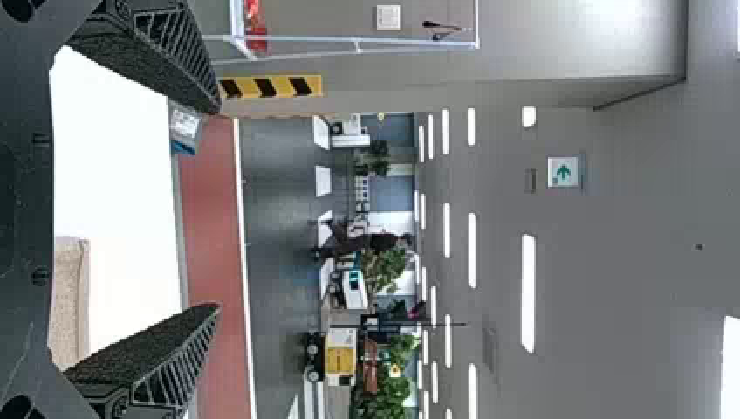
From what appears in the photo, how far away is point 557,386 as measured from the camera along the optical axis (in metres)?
3.46

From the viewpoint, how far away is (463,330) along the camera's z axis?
7294 mm

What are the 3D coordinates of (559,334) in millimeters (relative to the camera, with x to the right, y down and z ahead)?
(1718, 1150, 3411)

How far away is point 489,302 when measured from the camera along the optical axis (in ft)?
18.47

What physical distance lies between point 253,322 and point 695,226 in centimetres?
315.4

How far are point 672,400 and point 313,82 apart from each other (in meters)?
2.65

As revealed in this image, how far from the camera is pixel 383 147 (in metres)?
12.49

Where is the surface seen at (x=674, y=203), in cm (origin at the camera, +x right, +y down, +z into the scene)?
(165.3, -2.4, 203.1)

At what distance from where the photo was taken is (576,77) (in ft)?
6.41

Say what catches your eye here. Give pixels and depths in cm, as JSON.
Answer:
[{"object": "towel", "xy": [72, 301], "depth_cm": 33.8}]

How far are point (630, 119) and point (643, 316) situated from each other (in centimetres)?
123.4

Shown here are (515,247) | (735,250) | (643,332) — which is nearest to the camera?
(735,250)

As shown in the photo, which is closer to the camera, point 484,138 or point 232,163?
point 232,163

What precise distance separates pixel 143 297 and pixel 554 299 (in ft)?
12.26

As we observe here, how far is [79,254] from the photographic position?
0.34m

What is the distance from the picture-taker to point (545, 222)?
364.1 cm

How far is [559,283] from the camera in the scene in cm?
340.8

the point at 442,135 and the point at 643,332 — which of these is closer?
the point at 643,332
